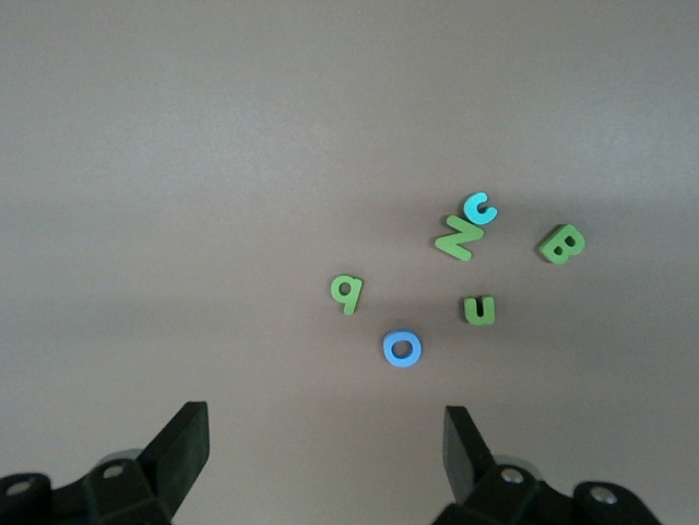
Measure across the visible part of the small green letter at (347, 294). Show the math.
Actual size ≈ 2.4 cm
Endpoints: (331, 290), (359, 298)
Size in the image = √((359 − 331)² + (298 − 290)²) = 29 px
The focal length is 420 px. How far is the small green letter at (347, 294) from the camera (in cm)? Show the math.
Depth = focal length × actual size / size in the image = 420 × 2.4 / 29 = 34.8 cm
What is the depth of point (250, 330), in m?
0.376
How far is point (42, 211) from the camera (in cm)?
35.9
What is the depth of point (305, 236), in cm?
35.8
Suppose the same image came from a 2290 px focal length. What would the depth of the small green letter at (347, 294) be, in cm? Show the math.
Depth = focal length × actual size / size in the image = 2290 × 2.4 / 29 = 189.5 cm
